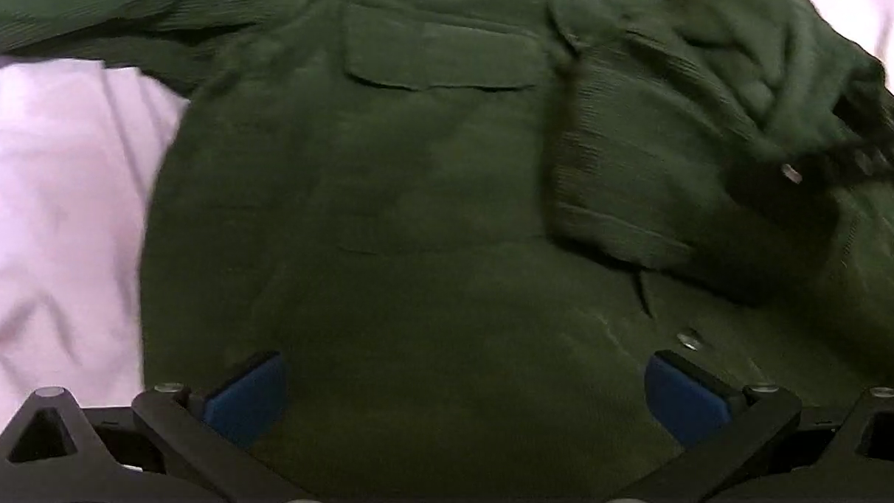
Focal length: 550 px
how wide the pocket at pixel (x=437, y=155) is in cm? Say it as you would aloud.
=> twelve centimetres
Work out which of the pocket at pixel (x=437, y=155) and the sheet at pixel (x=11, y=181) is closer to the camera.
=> the sheet
